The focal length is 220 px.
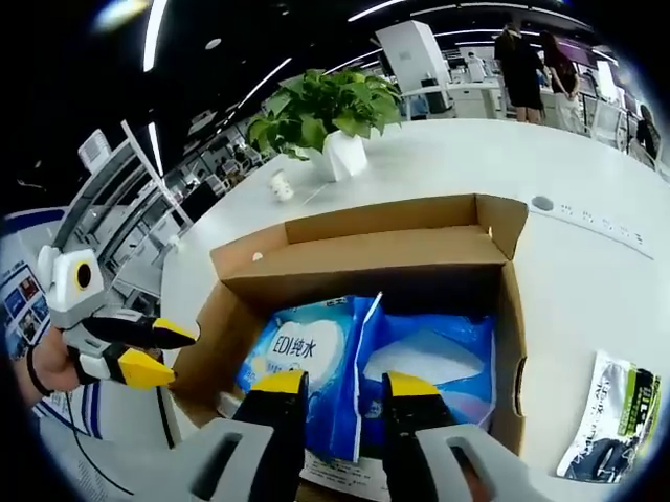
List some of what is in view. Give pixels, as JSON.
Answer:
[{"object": "flat printed pouch", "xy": [612, 413]}]

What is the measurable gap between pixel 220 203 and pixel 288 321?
51.70 inches

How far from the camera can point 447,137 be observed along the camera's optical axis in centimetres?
51.9

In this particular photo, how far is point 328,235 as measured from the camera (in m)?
0.33

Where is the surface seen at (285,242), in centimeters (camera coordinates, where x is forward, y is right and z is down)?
(35.7, -9.7, -4.3)

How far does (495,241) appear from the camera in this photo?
0.15m

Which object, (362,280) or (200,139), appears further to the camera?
(200,139)

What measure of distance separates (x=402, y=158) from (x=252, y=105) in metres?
6.17

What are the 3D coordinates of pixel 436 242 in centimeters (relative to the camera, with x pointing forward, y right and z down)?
(18.7, 8.4, -2.3)

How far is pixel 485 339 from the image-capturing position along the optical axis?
0.11 meters

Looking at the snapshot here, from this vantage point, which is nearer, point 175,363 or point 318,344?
point 318,344

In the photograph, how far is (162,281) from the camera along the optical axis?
28.05 inches

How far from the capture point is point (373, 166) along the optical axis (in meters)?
0.53

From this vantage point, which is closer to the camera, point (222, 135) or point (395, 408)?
point (395, 408)

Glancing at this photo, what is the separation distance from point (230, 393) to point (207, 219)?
3.640ft

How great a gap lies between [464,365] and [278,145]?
1.802 ft

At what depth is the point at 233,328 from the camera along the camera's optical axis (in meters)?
0.25

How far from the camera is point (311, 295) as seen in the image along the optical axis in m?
0.20
